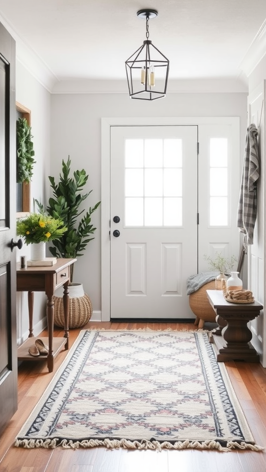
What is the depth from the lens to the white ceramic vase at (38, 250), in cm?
384.8
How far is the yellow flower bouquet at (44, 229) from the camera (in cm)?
380.3
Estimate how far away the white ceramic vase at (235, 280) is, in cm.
408.2
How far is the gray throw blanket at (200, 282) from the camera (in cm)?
503.1
